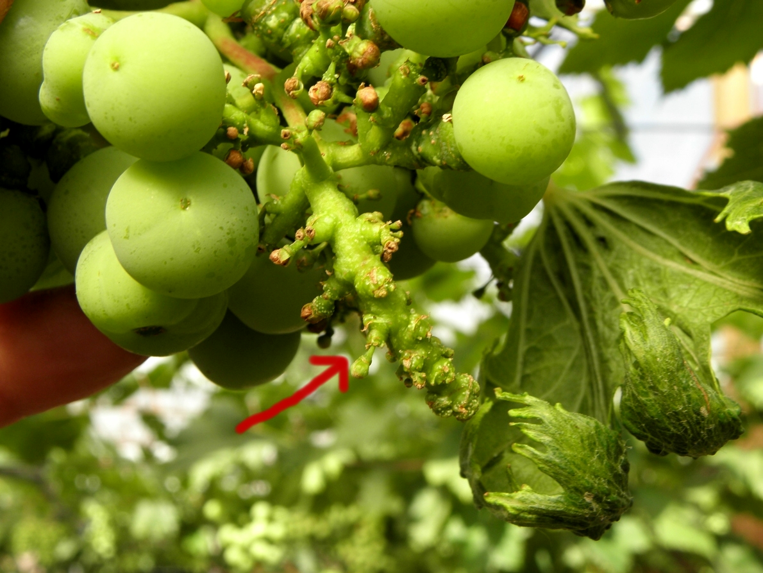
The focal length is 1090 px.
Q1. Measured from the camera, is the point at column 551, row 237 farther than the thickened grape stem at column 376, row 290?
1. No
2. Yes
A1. 2

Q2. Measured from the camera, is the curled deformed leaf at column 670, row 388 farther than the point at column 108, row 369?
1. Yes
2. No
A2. 2

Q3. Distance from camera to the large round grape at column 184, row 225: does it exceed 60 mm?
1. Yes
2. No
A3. 1

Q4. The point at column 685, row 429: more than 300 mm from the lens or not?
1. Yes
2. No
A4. 2

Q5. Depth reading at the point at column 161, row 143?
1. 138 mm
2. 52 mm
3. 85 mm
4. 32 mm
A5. 1

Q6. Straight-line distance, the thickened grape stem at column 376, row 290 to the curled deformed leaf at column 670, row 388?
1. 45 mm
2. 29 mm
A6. 1

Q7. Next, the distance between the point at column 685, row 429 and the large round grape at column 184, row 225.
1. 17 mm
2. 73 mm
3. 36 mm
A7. 2

